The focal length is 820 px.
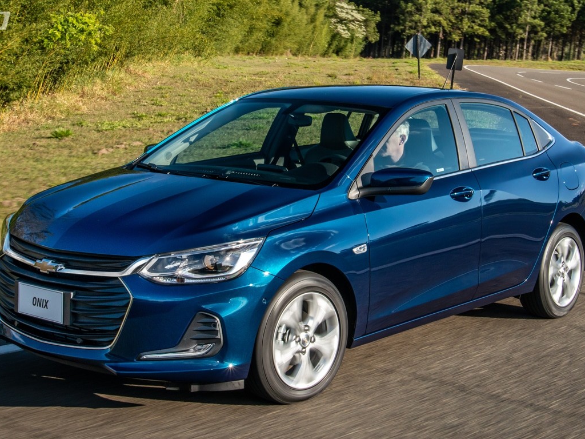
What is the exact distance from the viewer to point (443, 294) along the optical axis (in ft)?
16.6

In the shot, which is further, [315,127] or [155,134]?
[155,134]

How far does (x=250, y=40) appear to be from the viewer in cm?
5577

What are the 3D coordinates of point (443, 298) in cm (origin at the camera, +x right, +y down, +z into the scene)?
(93, 49, 508)

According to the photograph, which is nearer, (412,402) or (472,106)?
(412,402)

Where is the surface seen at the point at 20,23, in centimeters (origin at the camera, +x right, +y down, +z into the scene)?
(-570, -412, 1727)

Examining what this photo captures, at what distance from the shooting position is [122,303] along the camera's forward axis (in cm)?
382

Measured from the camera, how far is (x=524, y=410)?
4242mm

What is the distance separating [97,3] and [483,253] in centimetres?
1917

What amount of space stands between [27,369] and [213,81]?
23.7m

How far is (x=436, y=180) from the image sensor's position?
5.06 metres

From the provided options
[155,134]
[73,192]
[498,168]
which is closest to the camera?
[73,192]

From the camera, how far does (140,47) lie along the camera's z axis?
27411 millimetres

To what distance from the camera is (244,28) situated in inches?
2031

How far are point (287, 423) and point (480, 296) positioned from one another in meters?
1.98

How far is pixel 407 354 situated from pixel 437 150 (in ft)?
4.30

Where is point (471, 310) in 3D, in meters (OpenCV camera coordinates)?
(1.35, 0.69, 6.20)

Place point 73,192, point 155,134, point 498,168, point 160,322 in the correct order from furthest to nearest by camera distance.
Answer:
point 155,134, point 498,168, point 73,192, point 160,322

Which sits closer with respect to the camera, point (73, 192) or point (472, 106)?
point (73, 192)

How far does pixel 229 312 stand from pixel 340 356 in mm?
869

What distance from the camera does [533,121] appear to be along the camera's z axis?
20.3 ft

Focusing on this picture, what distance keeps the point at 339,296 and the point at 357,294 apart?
0.13 meters

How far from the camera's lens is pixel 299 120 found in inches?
213
